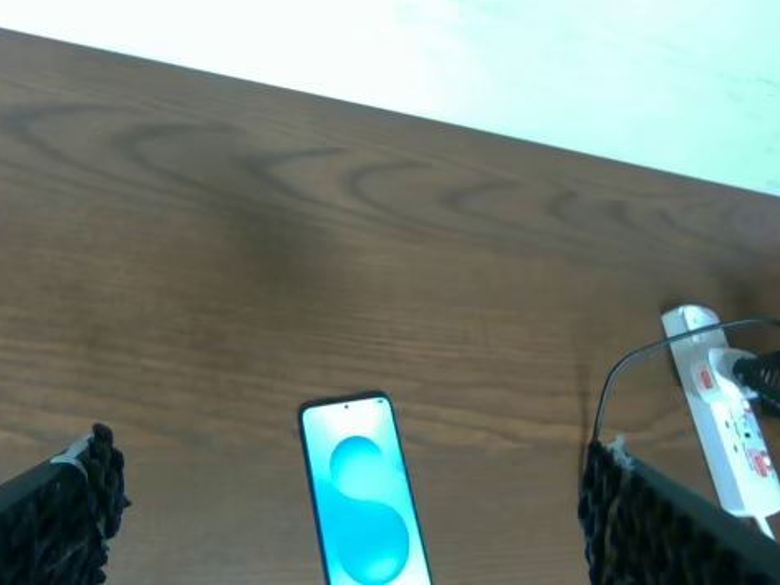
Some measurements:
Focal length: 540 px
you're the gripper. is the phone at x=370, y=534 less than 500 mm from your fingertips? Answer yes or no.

Yes.

